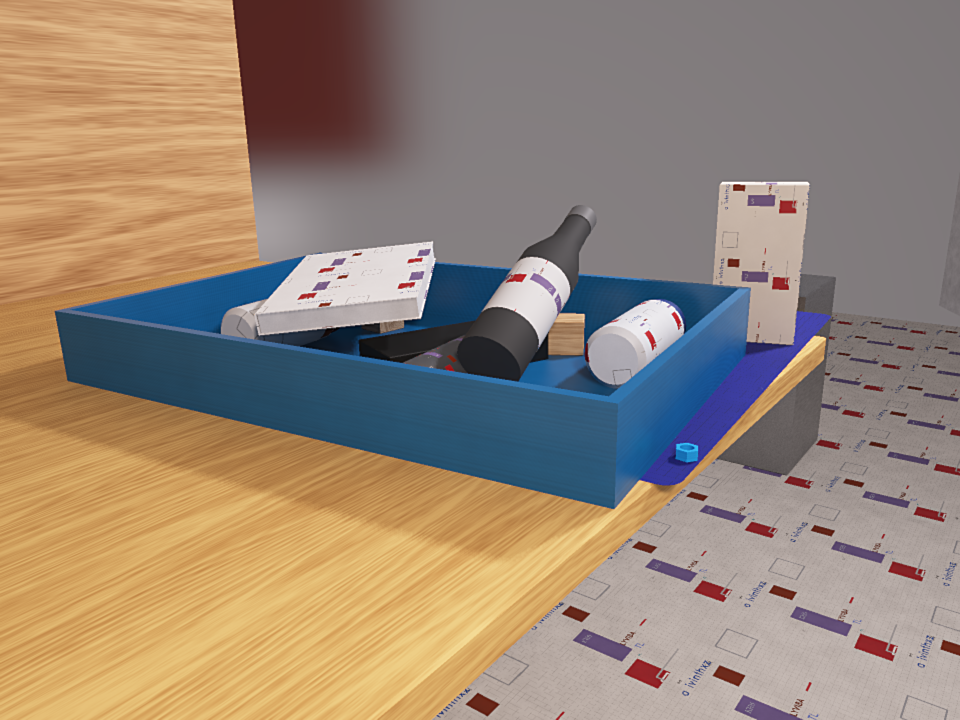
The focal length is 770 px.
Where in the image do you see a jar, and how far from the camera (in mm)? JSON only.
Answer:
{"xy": [633, 341], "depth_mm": 711}

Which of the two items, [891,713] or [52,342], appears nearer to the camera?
[52,342]

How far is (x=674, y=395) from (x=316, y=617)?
1.085ft

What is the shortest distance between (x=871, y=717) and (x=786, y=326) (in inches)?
45.29

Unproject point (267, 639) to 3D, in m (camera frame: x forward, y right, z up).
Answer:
(0.391, -0.108, -0.141)

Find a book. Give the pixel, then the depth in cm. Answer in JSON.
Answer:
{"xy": [350, 289], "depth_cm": 80.6}

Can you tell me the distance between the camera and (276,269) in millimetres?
1029

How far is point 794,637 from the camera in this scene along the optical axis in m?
1.839

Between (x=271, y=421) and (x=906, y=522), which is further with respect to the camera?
(x=906, y=522)

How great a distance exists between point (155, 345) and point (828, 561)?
6.565 feet

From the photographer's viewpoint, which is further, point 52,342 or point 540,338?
point 52,342

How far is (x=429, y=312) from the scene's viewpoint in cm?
103.0

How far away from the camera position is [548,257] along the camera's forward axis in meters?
0.712

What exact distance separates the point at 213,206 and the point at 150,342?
789 mm

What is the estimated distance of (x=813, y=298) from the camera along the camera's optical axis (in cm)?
256.3

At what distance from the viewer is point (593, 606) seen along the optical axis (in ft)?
6.474

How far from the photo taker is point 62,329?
2.573ft

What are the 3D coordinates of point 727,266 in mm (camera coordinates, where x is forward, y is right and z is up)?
(876, 281, 106)

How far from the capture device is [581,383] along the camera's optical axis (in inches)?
29.68
